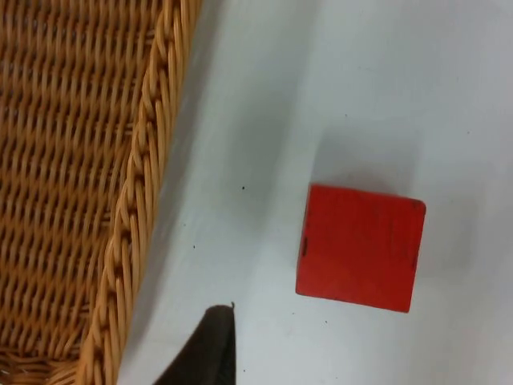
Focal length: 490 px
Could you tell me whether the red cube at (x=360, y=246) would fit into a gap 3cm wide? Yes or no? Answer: no
